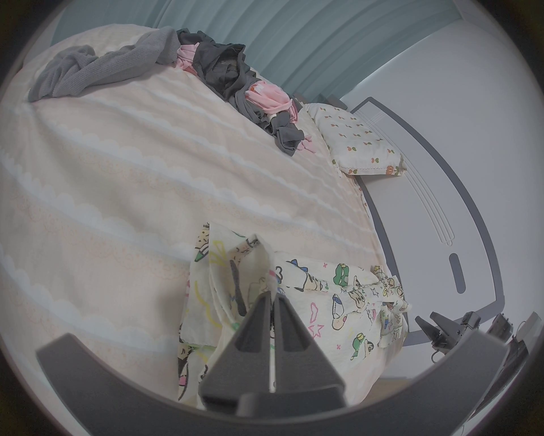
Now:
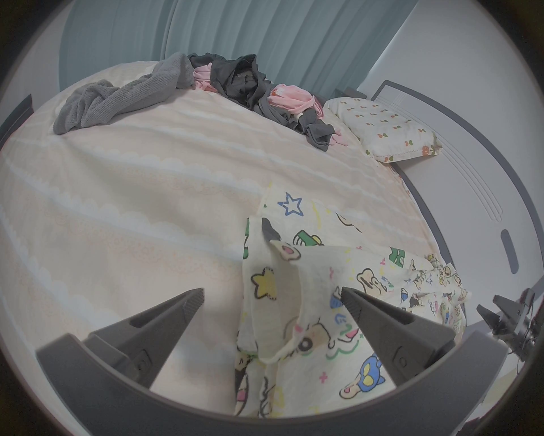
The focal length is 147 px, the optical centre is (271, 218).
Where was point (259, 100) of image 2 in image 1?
[236, 92]
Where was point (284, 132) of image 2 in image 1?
[253, 131]
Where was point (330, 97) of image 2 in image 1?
[312, 101]
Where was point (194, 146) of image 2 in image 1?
[156, 134]
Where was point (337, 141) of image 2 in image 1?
[306, 146]
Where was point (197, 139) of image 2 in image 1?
[161, 127]
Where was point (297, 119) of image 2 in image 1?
[269, 119]
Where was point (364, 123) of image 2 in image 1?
[337, 134]
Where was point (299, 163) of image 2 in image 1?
[259, 166]
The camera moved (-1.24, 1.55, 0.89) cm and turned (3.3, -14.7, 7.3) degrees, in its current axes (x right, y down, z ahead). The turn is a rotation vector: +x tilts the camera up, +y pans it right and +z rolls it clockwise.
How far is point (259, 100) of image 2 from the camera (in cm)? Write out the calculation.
Same point in image 1: (236, 92)
Lens distortion: too large to triangulate
Estimated depth ~ 27.7 cm
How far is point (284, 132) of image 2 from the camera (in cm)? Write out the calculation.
Same point in image 1: (253, 131)
Lens distortion: too large to triangulate
Estimated depth ~ 27.1 cm
